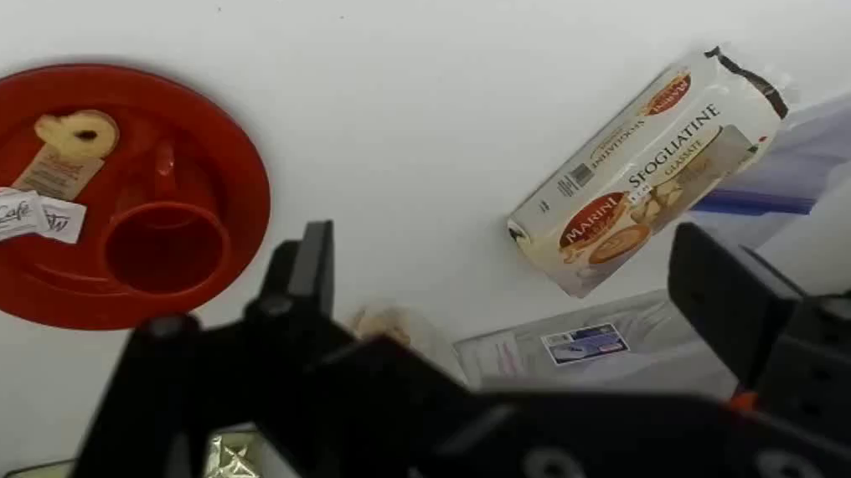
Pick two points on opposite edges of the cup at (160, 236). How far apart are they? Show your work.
Physical size ≈ 9.7 cm
Edge pixels: (118, 281), (210, 186)
Size in pixels = √((210 - 118)² + (281 - 186)²) = 132 px
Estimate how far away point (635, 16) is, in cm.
52.7
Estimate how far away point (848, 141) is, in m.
0.695
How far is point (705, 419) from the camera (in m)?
0.091
